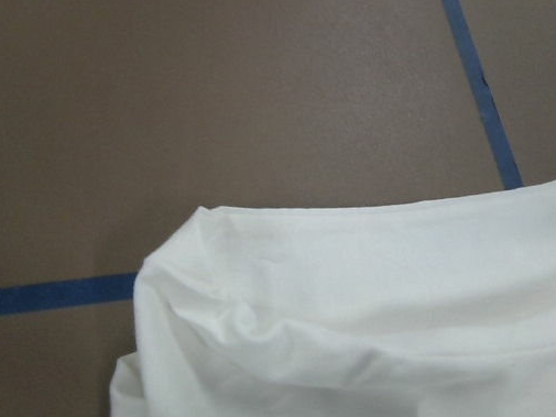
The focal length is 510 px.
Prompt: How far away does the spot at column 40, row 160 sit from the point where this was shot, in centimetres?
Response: Approximately 20.6cm.

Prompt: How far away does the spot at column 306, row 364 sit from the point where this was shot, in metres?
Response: Approximately 0.178m.

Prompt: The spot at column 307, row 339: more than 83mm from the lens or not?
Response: Yes.

